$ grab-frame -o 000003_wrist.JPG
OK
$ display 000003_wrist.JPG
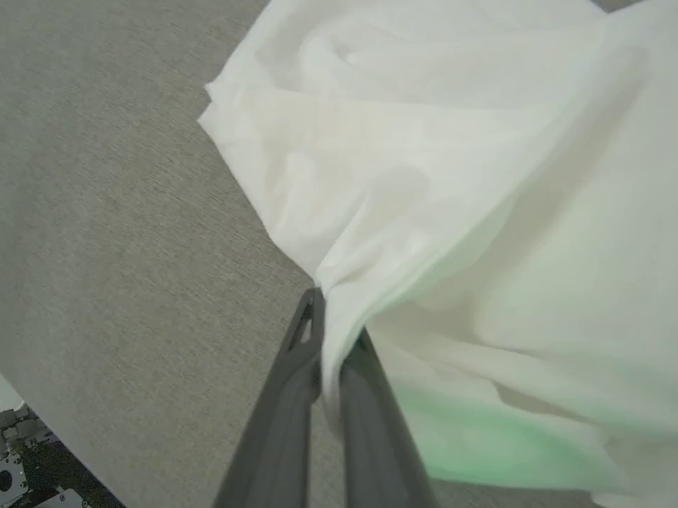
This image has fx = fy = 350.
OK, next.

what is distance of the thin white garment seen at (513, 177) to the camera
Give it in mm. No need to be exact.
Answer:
152 mm.
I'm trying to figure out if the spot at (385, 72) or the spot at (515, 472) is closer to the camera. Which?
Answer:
The spot at (515, 472).
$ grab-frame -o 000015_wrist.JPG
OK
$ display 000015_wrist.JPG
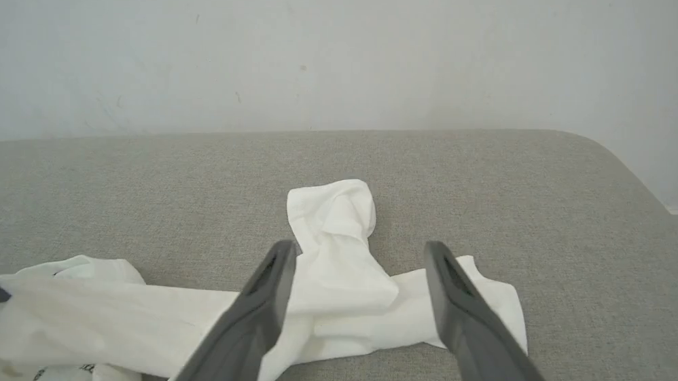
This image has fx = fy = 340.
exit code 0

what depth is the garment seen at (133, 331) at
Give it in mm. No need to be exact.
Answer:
213 mm.
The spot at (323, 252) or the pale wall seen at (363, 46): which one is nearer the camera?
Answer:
The spot at (323, 252).
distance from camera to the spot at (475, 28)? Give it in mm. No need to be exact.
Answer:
503 mm.
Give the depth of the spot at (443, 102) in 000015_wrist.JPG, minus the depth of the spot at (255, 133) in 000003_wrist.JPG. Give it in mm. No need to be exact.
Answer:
408 mm.
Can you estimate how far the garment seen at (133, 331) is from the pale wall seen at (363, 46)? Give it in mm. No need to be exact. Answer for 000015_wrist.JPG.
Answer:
482 mm.
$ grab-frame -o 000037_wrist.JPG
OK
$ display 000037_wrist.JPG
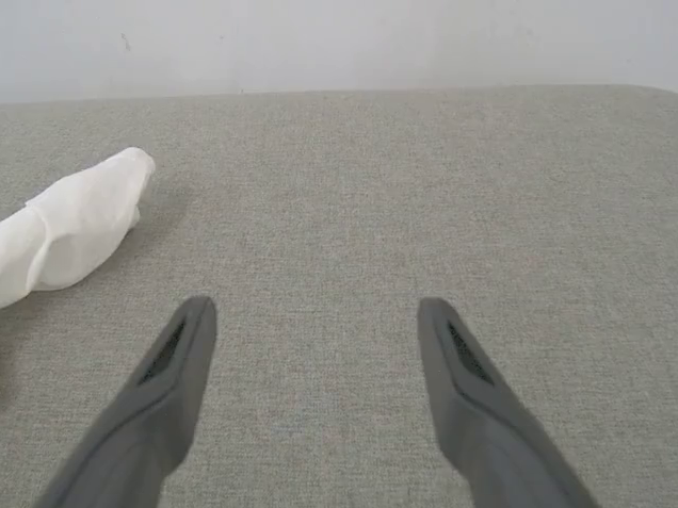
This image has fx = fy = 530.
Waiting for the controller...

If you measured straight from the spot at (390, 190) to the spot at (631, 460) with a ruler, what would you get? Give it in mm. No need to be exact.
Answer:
199 mm.
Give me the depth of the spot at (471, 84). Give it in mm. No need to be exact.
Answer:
607 mm.
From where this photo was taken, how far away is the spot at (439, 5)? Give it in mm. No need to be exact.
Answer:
538 mm.
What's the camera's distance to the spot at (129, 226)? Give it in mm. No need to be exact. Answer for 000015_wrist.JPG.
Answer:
331 mm.
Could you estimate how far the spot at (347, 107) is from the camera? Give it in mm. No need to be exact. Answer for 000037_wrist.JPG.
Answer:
441 mm.
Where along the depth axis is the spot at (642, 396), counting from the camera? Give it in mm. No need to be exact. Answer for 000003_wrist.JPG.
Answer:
135 mm.
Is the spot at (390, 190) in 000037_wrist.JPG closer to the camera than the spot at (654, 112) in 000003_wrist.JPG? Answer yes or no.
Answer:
No.
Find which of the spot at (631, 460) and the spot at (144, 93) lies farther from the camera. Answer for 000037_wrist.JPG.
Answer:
The spot at (144, 93).
